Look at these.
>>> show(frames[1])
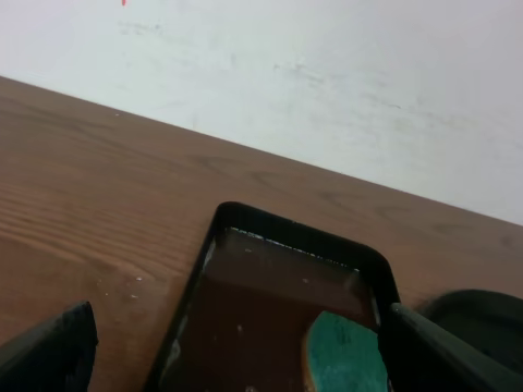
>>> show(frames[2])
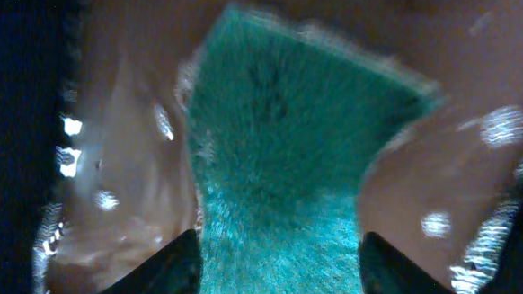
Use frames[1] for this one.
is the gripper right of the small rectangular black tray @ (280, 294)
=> no
